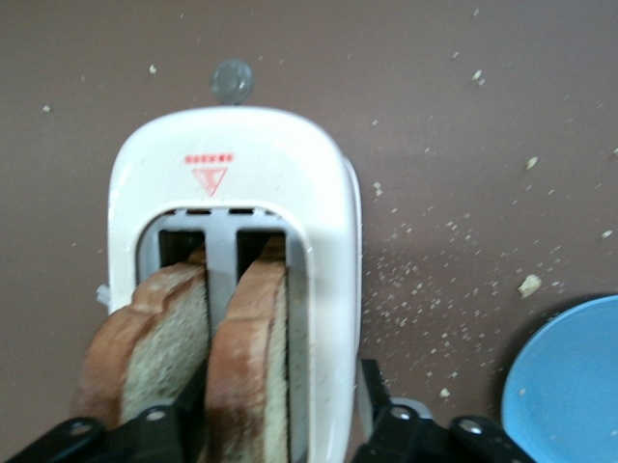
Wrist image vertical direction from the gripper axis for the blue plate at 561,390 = down
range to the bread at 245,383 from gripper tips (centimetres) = 5.0
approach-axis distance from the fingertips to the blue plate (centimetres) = 15.2
